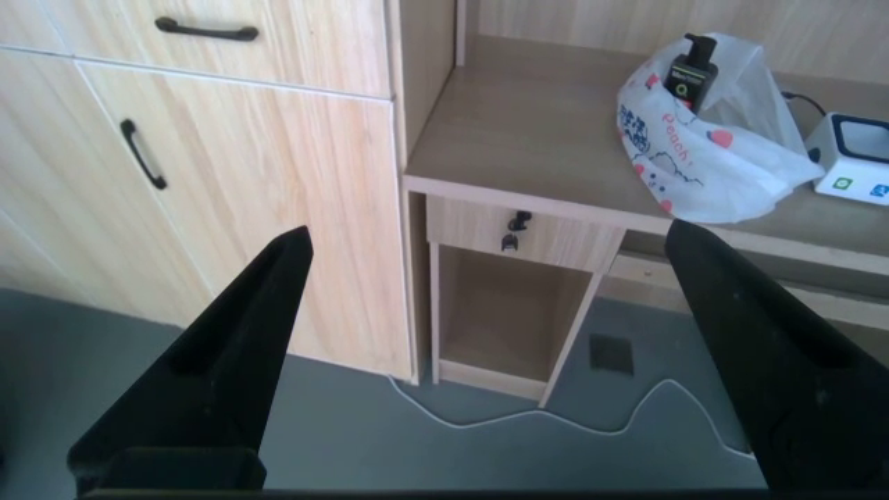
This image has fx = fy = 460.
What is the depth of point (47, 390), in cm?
108.1
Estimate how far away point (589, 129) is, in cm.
67.9
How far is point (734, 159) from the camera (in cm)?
51.5
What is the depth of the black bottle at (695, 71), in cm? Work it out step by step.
True span ≈ 5.9 cm
Edge pixels: (673, 61), (713, 80)
Apparent span = sqrt((713 - 673)^2 + (80 - 61)^2) = 44 px
Depth = focal length * true span / apparent span = 460 * 5.9 / 44 = 61.7 cm
